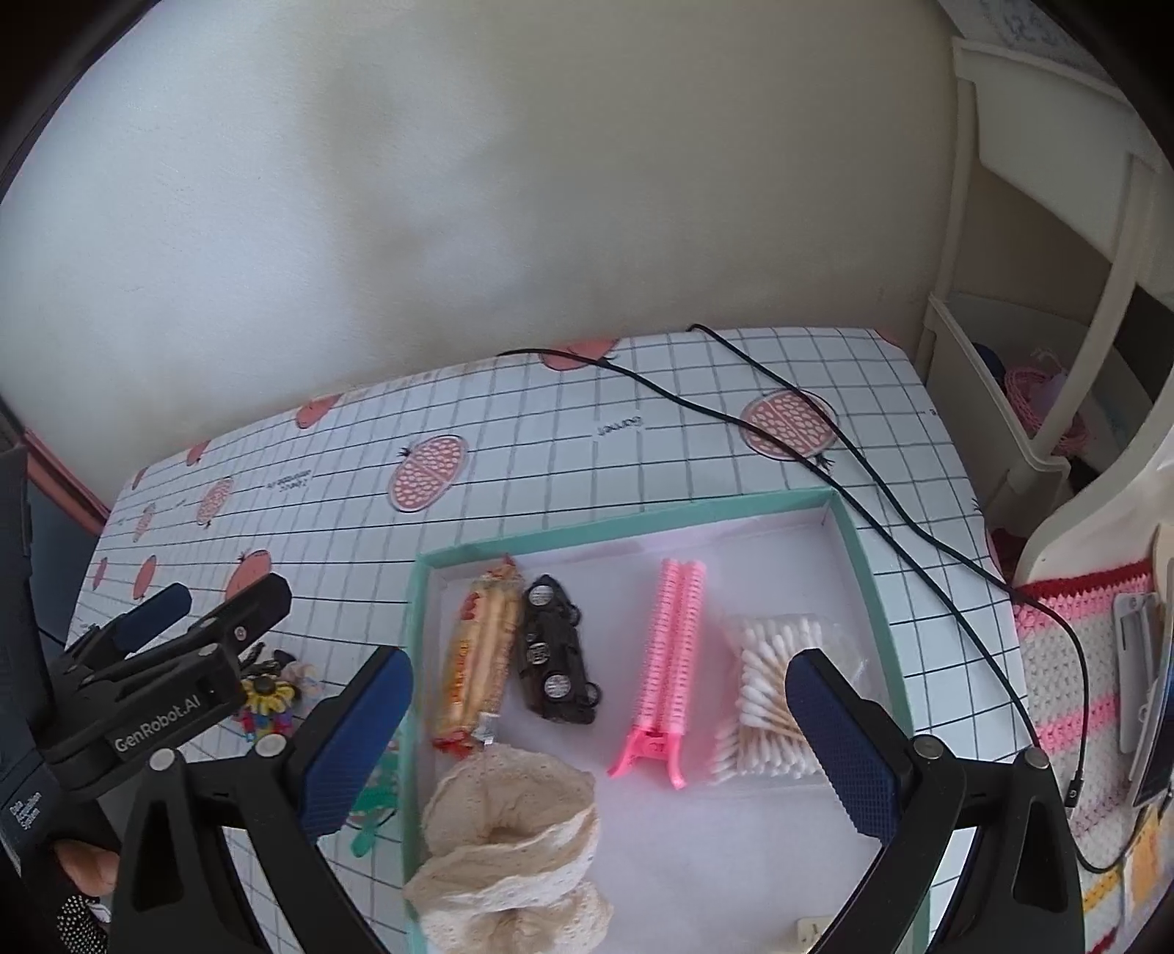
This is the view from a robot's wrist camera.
To widen the gap between the pink hair clip and the snack packet near column 478, row 657, which way in the picture should the pink hair clip be slid, left or right? -> Right
Looking through the camera, which side of the pink hair clip does the snack packet near column 478, row 657 sit on, left or right? -> Left
If an object at the centre and the tray near column 863, row 583 were listed from left to right, would the tray near column 863, row 583 be listed before or after the centre object? -> After
